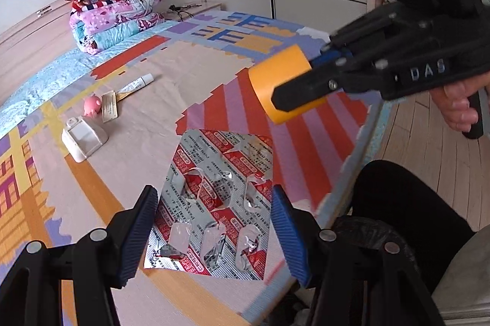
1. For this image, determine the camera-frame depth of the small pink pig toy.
30.1 cm
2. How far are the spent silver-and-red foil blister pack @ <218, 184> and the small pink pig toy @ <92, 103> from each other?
26.1 cm
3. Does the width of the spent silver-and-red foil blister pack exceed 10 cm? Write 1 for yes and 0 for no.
0
